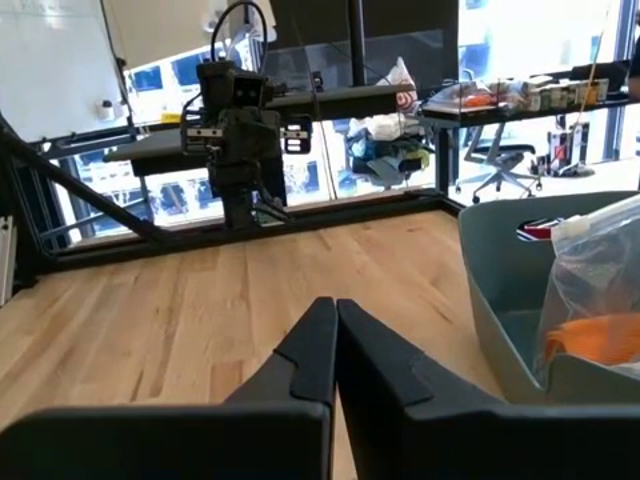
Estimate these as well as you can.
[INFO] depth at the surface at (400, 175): 3.3 m.
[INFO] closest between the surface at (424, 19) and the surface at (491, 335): The surface at (491, 335).
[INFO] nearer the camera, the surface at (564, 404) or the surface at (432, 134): The surface at (564, 404).
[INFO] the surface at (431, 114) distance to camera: 2.4 m.
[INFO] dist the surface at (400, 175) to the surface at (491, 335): 3.0 m.
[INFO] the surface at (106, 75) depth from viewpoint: 2.8 m.
